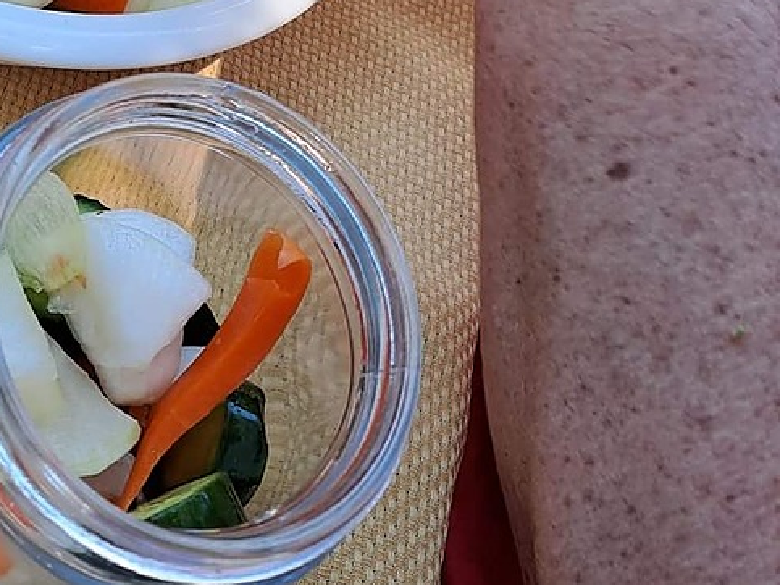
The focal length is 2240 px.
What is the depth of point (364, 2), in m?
0.646
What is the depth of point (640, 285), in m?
0.531
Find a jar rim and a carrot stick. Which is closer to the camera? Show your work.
Jar rim: pixel (5, 422), depth ~ 43.0 cm
Carrot stick: pixel (226, 354), depth ~ 48.1 cm
Comparison: 43.0 < 48.1
Answer: jar rim
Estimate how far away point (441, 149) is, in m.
0.614
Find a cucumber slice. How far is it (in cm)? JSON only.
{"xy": [222, 445], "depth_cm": 47.6}
